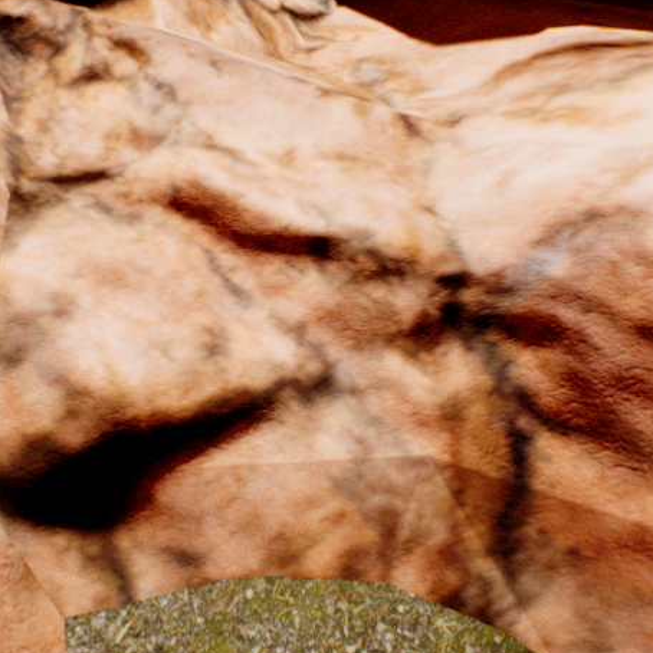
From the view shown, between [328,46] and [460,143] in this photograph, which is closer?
[460,143]

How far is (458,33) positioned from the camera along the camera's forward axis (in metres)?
5.23

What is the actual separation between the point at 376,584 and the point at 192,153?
12.8 feet

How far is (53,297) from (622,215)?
4.14 meters

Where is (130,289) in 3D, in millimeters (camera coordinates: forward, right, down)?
(3548, -1596, -305)

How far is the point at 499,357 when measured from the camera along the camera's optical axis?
3.21m

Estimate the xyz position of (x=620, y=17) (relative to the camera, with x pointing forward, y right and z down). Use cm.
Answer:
(456, 284, -303)

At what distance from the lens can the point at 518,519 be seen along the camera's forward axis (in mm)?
3100

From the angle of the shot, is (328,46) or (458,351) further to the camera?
(328,46)

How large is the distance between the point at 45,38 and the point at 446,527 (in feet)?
21.1

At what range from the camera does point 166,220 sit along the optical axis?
3983mm

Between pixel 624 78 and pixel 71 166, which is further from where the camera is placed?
pixel 71 166

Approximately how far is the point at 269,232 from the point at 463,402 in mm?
2015

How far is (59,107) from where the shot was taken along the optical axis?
4.55 m

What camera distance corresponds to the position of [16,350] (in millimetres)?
3102

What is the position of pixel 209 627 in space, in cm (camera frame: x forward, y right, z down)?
(290, -72, 179)

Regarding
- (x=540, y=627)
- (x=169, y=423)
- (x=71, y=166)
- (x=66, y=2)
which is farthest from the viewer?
(x=66, y=2)

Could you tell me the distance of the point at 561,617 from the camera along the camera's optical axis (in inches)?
125

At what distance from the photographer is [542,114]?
3936 mm

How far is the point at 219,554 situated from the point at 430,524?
1.36 meters

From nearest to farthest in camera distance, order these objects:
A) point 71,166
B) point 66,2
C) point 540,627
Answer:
point 540,627, point 71,166, point 66,2

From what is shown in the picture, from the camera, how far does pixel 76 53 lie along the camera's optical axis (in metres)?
4.72

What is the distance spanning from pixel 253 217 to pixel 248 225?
9 cm
